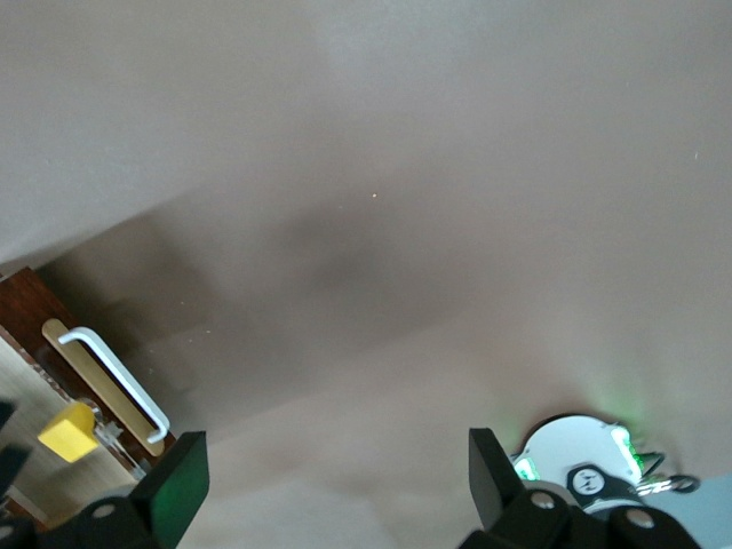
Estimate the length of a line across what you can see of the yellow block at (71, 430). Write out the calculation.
Actual size: about 5.7 cm
Edges: (57, 416), (91, 451)
Size in pixels = sqrt((91 - 57)^2 + (451 - 416)^2) = 49 px
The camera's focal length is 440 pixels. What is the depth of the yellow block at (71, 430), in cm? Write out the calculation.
Depth = focal length * actual size / size in pixels = 440 * 5.7 / 49 = 51.2 cm
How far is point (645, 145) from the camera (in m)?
0.52
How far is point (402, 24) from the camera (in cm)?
47.1
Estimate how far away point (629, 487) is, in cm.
61.2
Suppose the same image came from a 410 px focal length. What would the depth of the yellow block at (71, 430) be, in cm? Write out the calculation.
Depth = focal length * actual size / size in pixels = 410 * 5.7 / 49 = 47.7 cm
